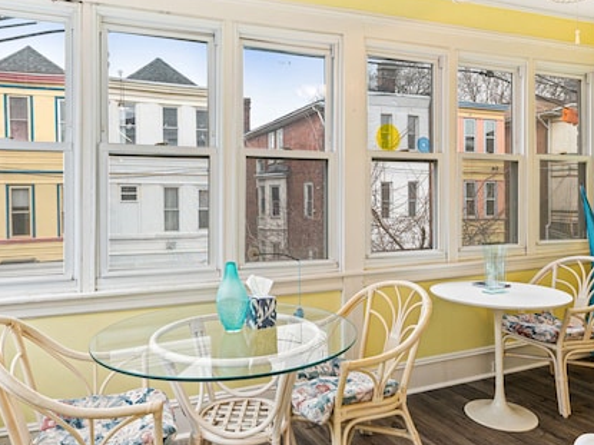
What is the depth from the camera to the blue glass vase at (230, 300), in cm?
199.9
